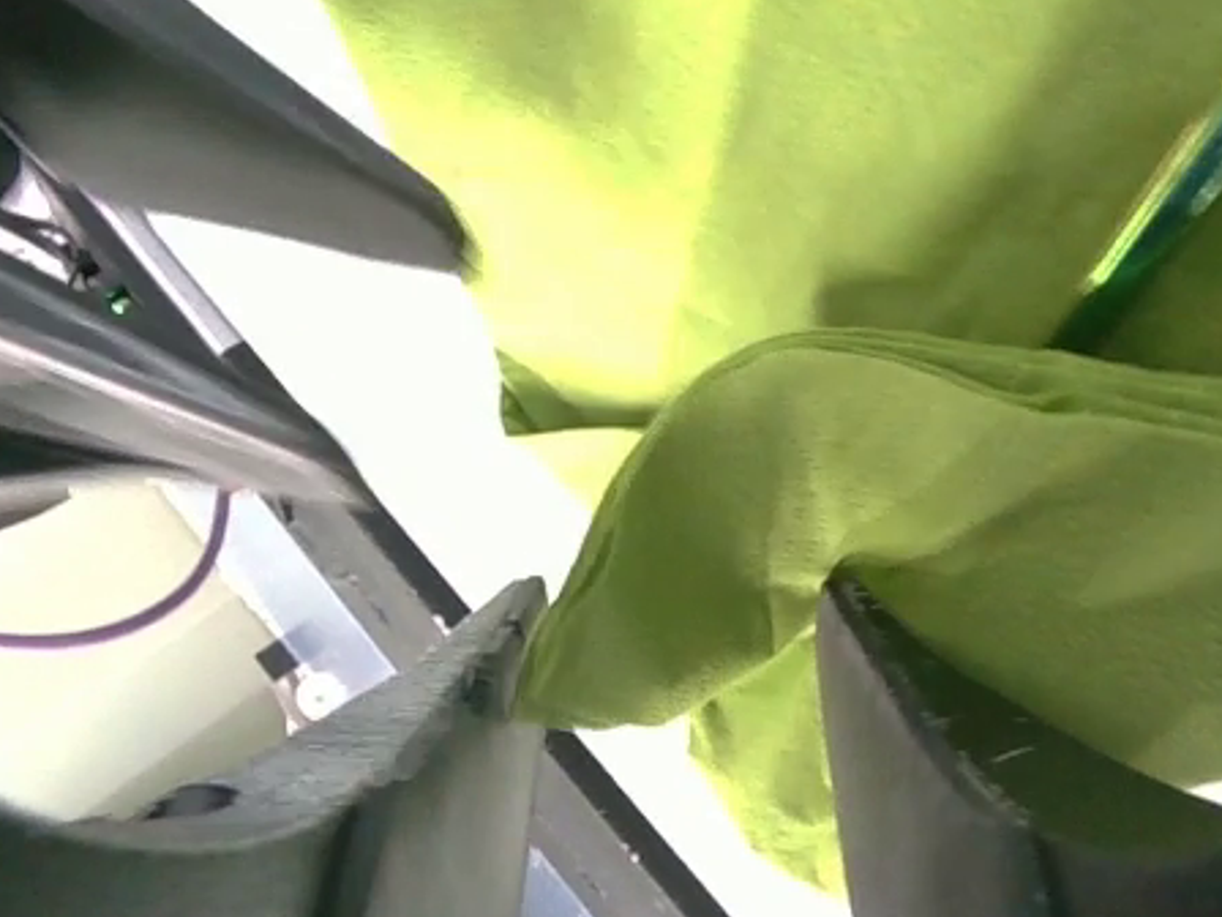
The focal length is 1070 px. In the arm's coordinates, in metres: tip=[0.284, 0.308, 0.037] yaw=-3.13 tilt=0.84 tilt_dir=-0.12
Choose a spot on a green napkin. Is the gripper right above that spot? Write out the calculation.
Green napkin: pixel (748, 83)
Going straight down, the gripper lands at: (788, 518)
Error right in the image ~ -0.009 m
Error up in the image ~ 0.065 m
Image right, in the arm's axes = (cos(yaw), sin(yaw)) = (cos(-3.13), sin(-3.13)) = (-1.000, -0.012)
Image up, in the arm's axes = (-sin(yaw), cos(yaw)) = (0.012, -1.000)
Move = error right * image right + error up * image up = -0.009 * (-1.000, -0.012) + 0.065 * (0.012, -1.000) = (0.010, -0.065) m
Target = tip + move = (0.284, 0.308) + (0.010, -0.065) = (0.294, 0.243) m
Length of the move = sqrt(0.010**2 + (-0.065)**2) = 0.066 m
Lined up (within 0.02 m)? 0.066 >= 0.02, so no
